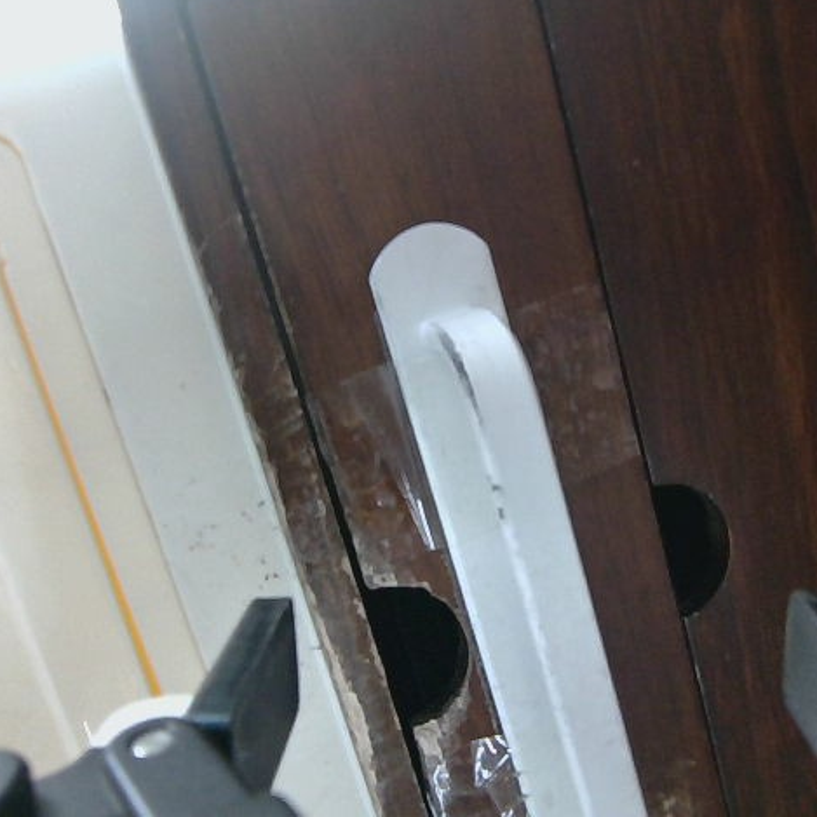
What's the distance from my viewpoint to the white handle? Reply in plain English. -> Depth: 0.16 meters.
Is my end effector aligned on the white handle inside 0.02 meters? -> No.
